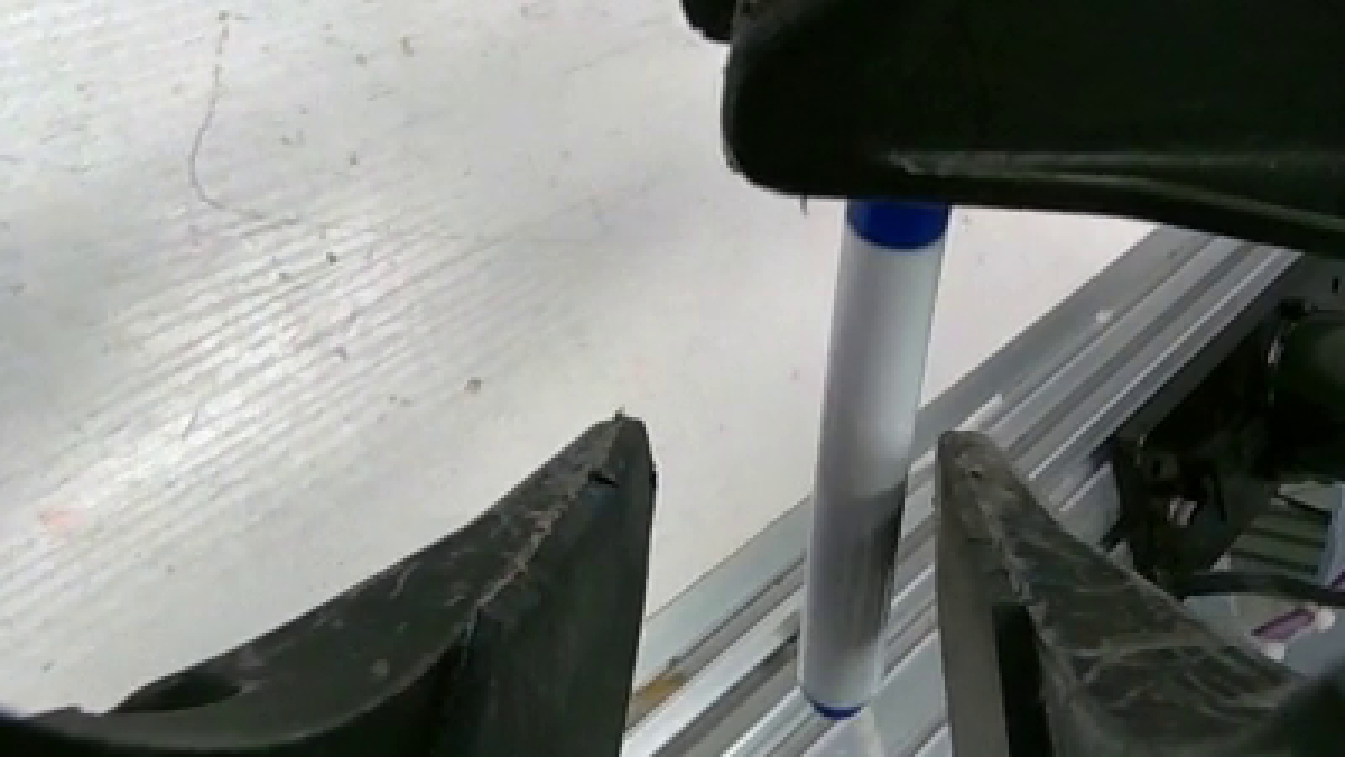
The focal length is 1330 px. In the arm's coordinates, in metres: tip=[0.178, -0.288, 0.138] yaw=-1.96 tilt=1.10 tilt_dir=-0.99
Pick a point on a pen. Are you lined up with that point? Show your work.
Pen: pixel (869, 465)
Where the gripper would land if it went straight down: (289, 373)
Error right in the picture ≈ -0.012 m, after correcting for the viewing angle (in raw pixels, the point is right of the landing spot)
Error up in the picture ≈ 0.003 m
Picture right, in the arm's axes = (cos(yaw), sin(yaw)) = (cos(-1.96), sin(-1.96)) = (-0.379, -0.925)
Picture up, in the arm's axes = (-sin(yaw), cos(yaw)) = (0.925, -0.379)
Move = error right · picture right + error up · picture up = -0.012 · (-0.379, -0.925) + 0.003 · (0.925, -0.379) = (0.007, 0.010) m
Goal = tip + move = (0.178, -0.288) + (0.007, 0.010) = (0.185, -0.278) m
Length of the move = √(0.007² + 0.010²) = 0.012 m
Lined up (within 0.02 m)? 0.012 < 0.02, so yes
